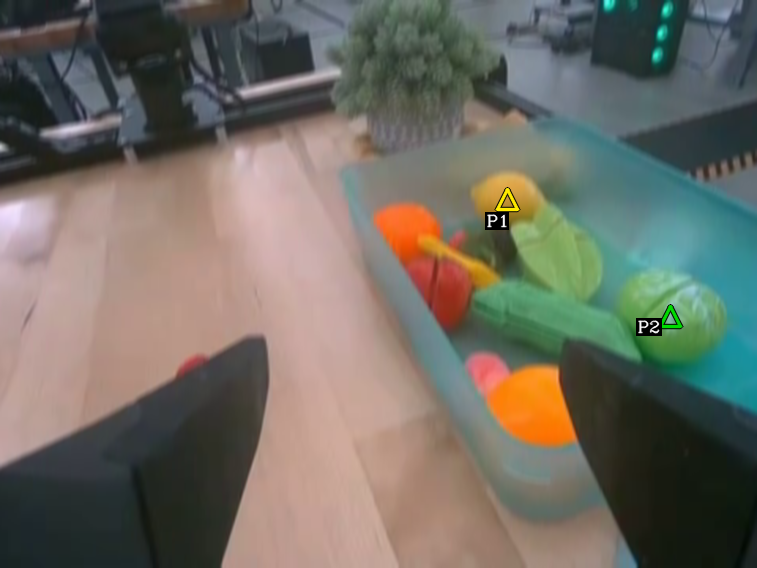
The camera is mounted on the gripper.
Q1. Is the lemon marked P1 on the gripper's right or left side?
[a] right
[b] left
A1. [a] right

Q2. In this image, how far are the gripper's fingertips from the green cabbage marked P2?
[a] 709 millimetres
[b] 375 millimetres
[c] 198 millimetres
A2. [c] 198 millimetres

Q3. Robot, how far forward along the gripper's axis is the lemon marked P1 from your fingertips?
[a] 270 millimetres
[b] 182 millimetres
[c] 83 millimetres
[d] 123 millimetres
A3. [a] 270 millimetres

